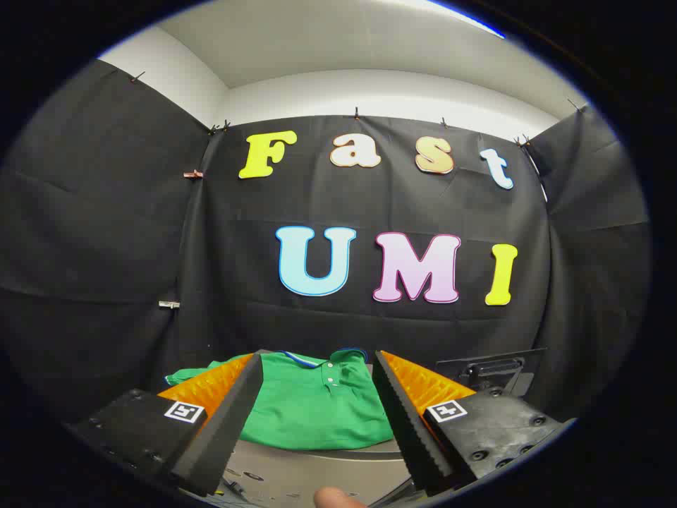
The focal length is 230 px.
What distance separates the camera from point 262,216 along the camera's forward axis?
100.2 cm

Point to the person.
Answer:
(336,498)

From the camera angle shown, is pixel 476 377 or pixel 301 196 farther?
pixel 301 196

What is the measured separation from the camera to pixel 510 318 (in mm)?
879

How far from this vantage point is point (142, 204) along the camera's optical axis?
0.69 metres

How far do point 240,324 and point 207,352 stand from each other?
27.5 centimetres

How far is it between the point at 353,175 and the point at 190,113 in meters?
1.04

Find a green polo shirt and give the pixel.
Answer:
(315, 413)

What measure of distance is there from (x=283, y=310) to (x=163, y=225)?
721 millimetres

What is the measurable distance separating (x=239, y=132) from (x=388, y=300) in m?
1.30

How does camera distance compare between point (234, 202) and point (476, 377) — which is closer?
point (476, 377)

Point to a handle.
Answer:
(487, 370)

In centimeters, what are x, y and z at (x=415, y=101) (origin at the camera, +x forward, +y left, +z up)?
(110.9, -51.7, 112.9)

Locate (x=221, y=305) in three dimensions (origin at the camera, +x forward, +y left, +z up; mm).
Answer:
(964, 550, -274)

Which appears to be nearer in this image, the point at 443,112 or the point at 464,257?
the point at 464,257

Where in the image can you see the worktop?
(315, 470)

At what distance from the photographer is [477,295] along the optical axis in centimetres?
91.1

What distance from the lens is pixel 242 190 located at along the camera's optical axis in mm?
1024

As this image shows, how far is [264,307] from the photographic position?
3.130 ft

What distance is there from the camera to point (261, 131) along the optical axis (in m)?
1.08

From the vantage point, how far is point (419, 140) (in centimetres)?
103.9
